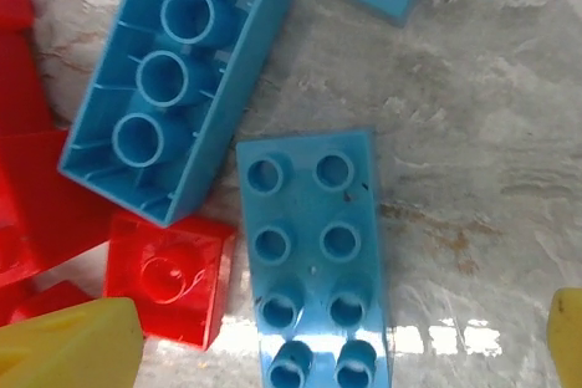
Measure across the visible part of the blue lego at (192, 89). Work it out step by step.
Real size ≈ 3.6 cm
Edge pixels: (103, 51), (242, 111)
Size in pixels = √((242 - 103)² + (111 - 51)²) = 151 px
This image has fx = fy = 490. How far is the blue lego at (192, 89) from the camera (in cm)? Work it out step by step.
Distance = focal length · real size / size in pixels = 490 · 3.6 / 151 = 11.7 cm
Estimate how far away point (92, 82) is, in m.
0.114
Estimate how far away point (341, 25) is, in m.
0.128
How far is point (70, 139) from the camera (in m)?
0.115
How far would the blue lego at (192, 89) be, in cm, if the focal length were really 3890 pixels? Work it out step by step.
Distance = focal length · real size / size in pixels = 3890 · 3.6 / 151 = 92.7 cm
